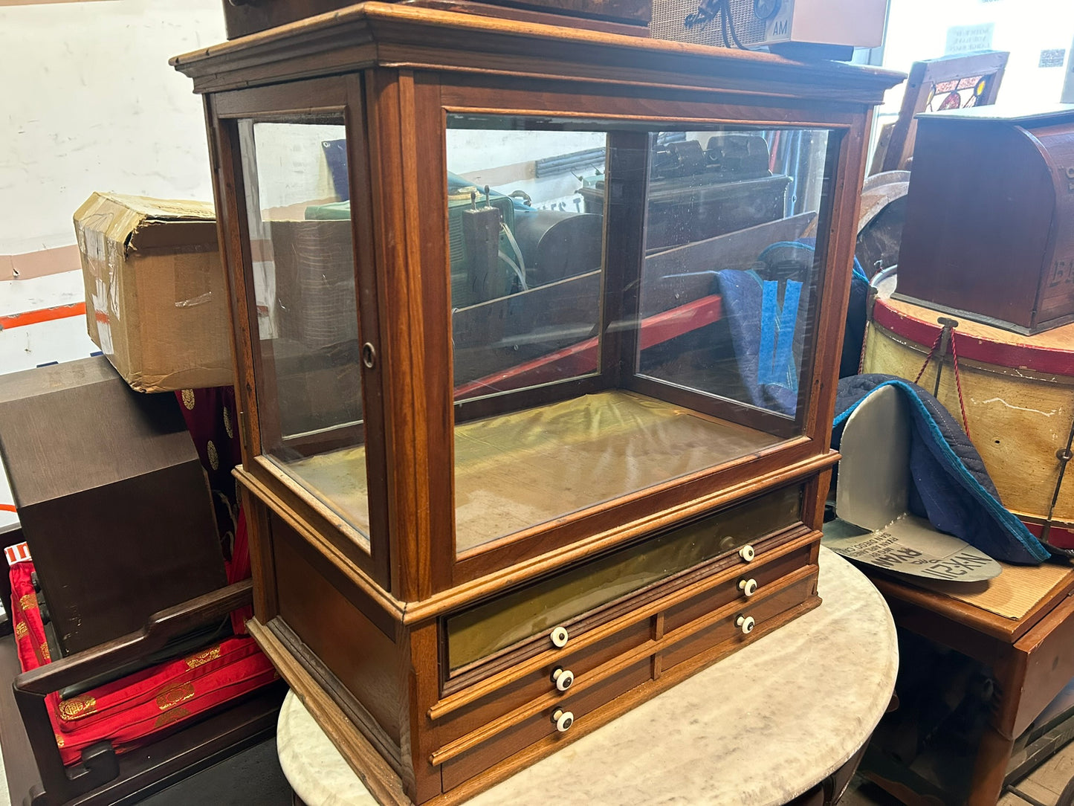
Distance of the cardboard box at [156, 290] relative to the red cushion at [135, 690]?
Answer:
around 0.55m
